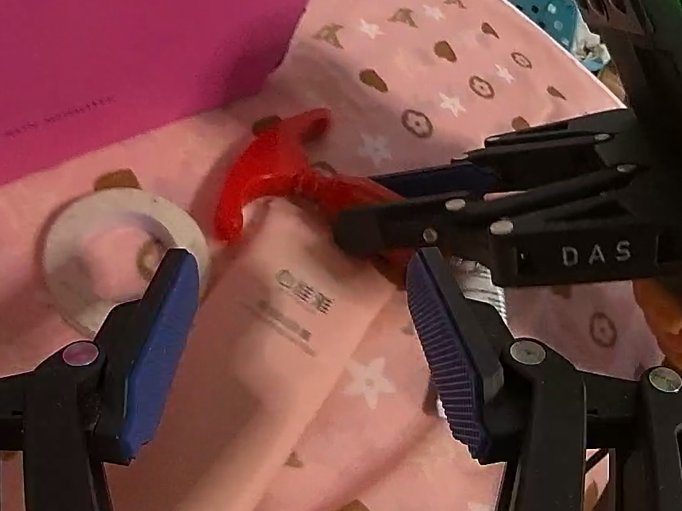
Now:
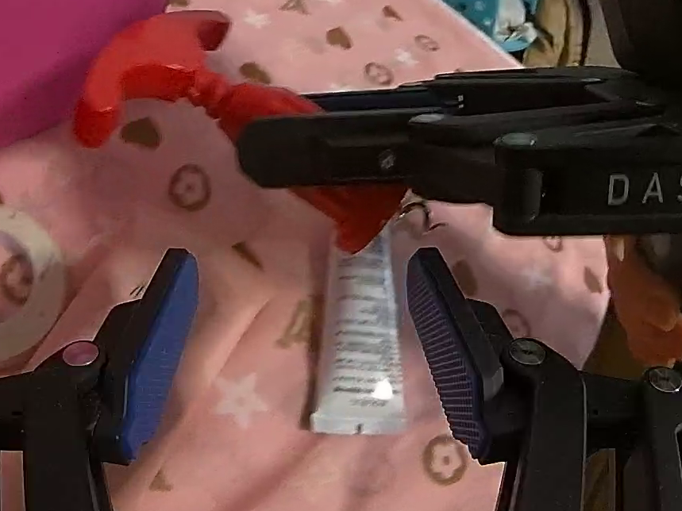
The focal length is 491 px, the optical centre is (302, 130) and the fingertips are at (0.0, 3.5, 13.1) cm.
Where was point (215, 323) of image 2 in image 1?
[348, 308]
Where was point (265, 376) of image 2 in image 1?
[392, 360]
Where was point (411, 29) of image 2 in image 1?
[507, 46]
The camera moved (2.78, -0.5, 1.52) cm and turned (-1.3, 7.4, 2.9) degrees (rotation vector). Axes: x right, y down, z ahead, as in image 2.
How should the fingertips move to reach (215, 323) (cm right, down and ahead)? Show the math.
Same point in image 1: (348, 308)
Lens distortion: too large to triangulate
Depth by eye ~ 16.0 cm
Right of the camera ~ -3.0 cm
Down from the camera ~ 6.7 cm
From the fingertips = (right, down, depth) - fingertips = (-3.0, 6.7, 16.0) - (0.0, 3.5, 13.1) = (-3.0, 3.2, 2.9) cm
Would the fingertips close on that exact spot? no
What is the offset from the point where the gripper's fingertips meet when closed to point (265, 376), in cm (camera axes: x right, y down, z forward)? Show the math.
Same point in image 1: (392, 360)
Lens distortion: too large to triangulate
Depth by eye ~ 15.1 cm
Right of the camera ~ -1.2 cm
Down from the camera ~ 8.3 cm
From the fingertips = (right, down, depth) - fingertips = (-1.2, 8.3, 15.1) - (0.0, 3.5, 13.1) = (-1.2, 4.8, 2.0) cm
Would the fingertips close on that exact spot? no
